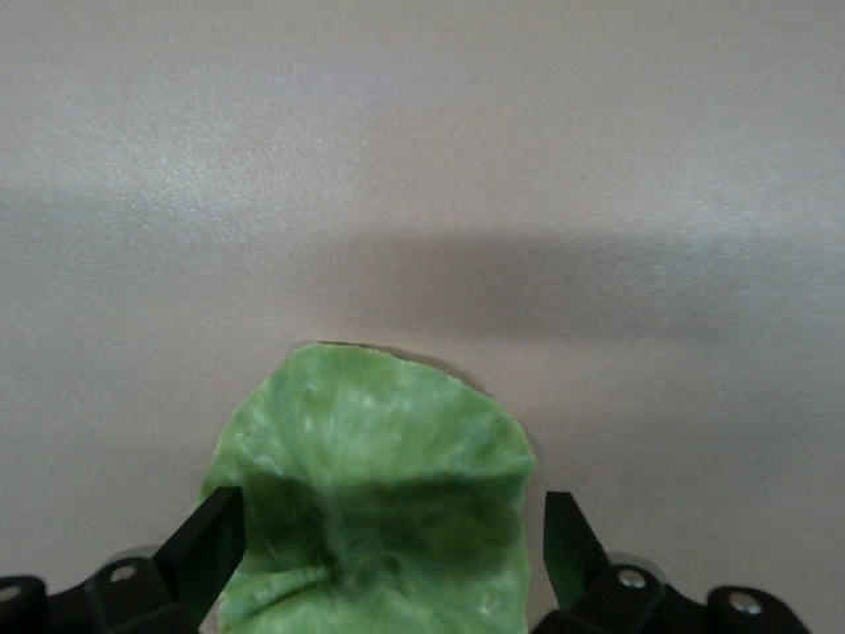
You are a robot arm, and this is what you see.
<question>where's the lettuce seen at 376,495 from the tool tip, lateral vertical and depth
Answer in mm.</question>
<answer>4 mm left, 15 mm up and 19 mm back</answer>
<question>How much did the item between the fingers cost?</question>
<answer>The photo can't show what it cost.</answer>
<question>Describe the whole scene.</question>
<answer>The camera looks at a smooth, greyish surface with soft glare and a broad shadow across it. Near the bottom is a rounded, wrinkled green item that looks like a lettuce leaf, partly in shadow. A black gripper finger with visible screws reaches in on each side of it.</answer>
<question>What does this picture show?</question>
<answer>A green, leaf-like item, possibly lettuce, lies on a plain greyish surface between two black gripper fingers.</answer>
